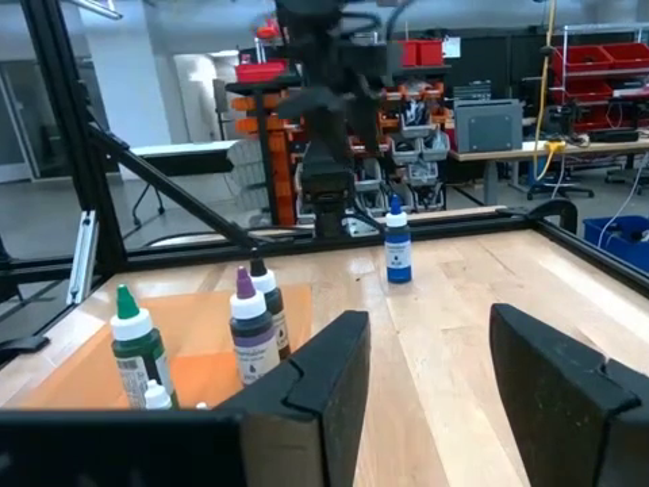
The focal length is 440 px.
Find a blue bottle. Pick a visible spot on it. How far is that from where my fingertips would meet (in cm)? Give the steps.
Where the fingertips would meet: at (432, 320), depth ≈ 10.9 cm
Blue bottle: at (396, 250), depth ≈ 58.0 cm
Forward = object depth - fingertip depth = 58.0 - 10.9 = 47.1 cm
Right of the fingertips ≈ -0.2 cm
Down from the fingertips ≈ -1.2 cm
Total distance = √(forward² + right² + down²) = √(47.1² + (-0.2)² + (-1.2)²) = 47.1 cm
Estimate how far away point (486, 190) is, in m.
2.51
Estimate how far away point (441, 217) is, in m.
0.83
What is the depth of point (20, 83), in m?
4.03
